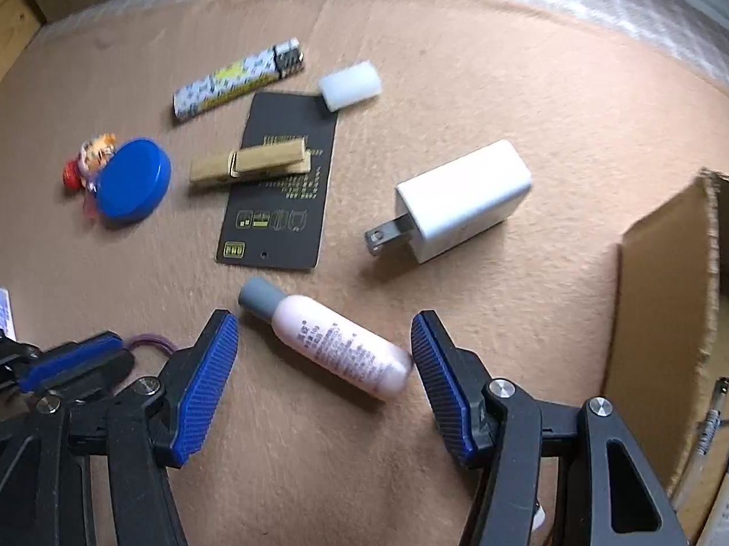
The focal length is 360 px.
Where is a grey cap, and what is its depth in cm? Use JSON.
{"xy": [260, 297], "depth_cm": 13.7}
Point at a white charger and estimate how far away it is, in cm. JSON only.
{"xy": [465, 199], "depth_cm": 11.3}
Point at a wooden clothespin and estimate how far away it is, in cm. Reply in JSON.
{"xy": [249, 165], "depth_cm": 16.1}
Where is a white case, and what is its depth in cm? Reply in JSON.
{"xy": [350, 83], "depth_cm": 16.8}
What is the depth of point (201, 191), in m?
0.18
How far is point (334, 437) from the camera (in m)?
0.13
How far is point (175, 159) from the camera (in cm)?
18.9
